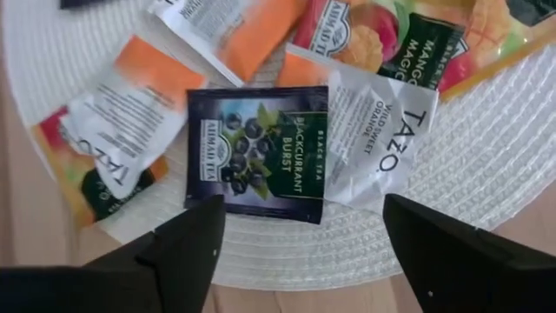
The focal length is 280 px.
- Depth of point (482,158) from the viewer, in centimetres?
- 14.1 centimetres.
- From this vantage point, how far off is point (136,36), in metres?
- 0.170 metres.
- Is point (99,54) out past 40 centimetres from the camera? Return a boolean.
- False
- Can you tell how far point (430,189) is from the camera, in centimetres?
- 14.4 centimetres.
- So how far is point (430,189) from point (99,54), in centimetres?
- 20.9 centimetres.
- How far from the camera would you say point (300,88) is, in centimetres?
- 14.5 centimetres.
